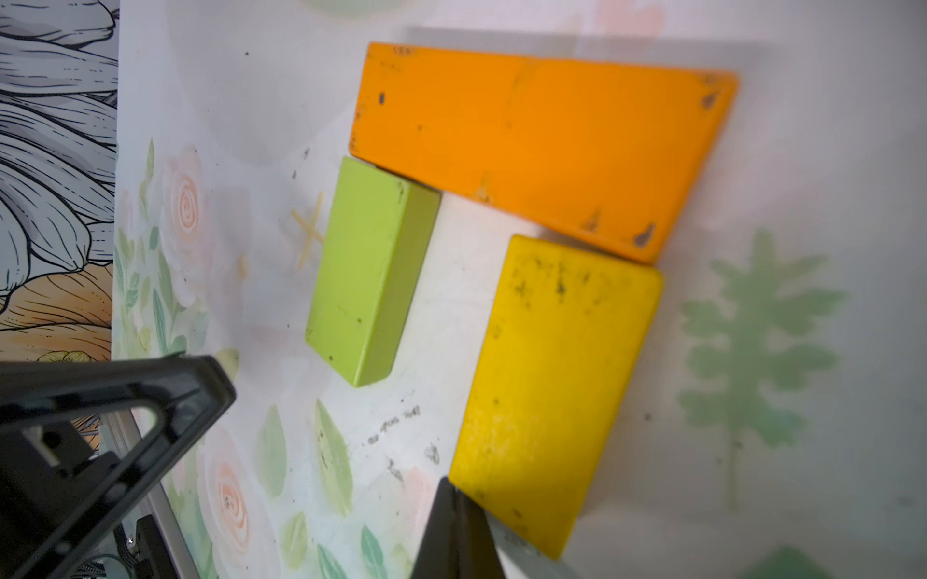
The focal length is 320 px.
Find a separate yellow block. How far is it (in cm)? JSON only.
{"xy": [574, 306], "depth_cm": 6.3}
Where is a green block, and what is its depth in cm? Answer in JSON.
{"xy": [384, 210], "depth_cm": 8.9}
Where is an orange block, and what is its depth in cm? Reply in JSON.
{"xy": [577, 143], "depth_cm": 6.1}
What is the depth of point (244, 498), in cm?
18.8
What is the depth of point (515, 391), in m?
0.07
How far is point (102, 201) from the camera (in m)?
0.33
